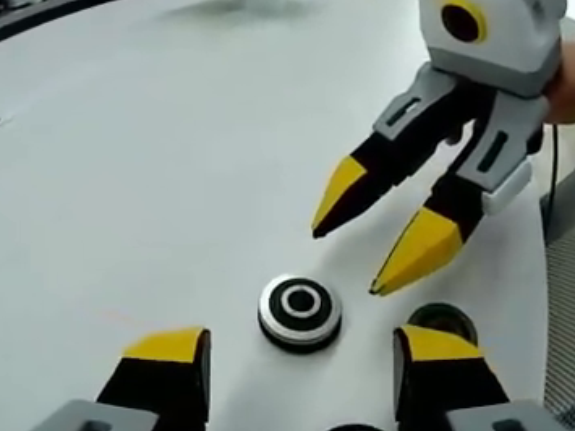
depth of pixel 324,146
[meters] About 0.302 m from the camera.
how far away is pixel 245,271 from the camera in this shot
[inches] I'd estimate 8.0 in.
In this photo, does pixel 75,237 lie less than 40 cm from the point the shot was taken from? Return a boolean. True
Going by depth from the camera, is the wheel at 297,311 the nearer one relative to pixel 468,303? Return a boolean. True
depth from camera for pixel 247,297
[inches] Estimated at 7.5 in.
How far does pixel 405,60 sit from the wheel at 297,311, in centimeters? Approximately 49.6 cm.
